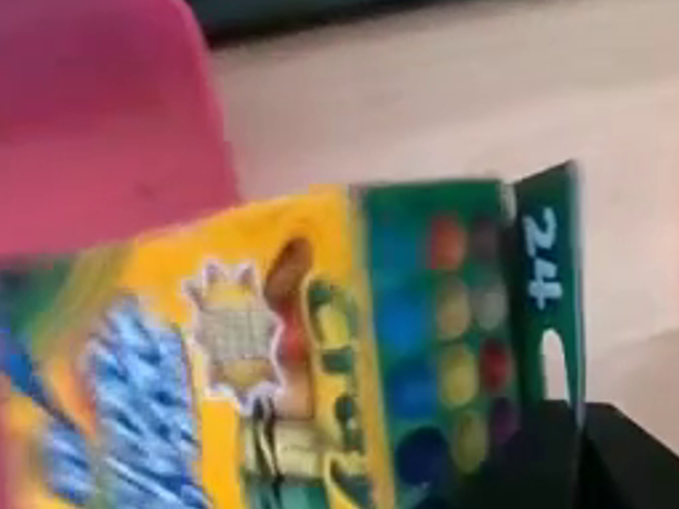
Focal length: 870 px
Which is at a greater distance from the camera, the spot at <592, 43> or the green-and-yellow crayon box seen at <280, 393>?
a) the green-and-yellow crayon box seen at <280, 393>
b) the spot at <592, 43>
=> b
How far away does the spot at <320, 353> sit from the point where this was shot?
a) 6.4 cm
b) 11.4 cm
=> b
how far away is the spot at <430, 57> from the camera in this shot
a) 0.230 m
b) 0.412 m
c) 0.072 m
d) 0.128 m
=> a
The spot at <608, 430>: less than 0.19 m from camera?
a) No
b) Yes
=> b
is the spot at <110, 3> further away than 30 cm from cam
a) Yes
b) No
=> b
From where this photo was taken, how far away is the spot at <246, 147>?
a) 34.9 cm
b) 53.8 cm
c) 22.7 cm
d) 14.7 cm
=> c
